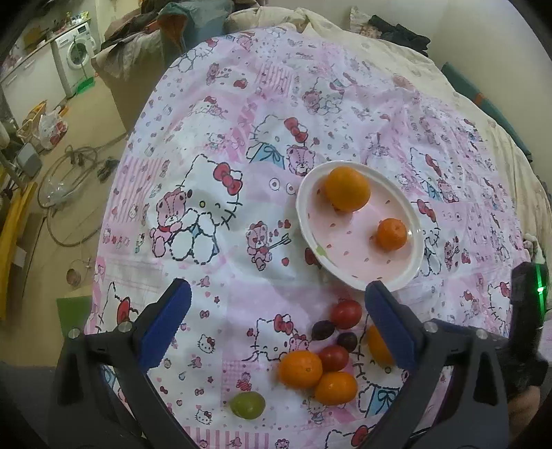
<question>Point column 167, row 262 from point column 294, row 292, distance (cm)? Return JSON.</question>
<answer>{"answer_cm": 13.6}</answer>
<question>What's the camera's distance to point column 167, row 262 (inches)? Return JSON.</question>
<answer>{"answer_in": 7.6}</answer>
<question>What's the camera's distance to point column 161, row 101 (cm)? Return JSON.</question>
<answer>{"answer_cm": 27.8}</answer>
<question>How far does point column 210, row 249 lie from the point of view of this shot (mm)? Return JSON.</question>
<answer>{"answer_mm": 214}</answer>
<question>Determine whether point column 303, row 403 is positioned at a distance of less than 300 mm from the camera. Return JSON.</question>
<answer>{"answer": true}</answer>
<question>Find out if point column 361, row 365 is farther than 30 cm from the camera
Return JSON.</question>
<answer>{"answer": false}</answer>
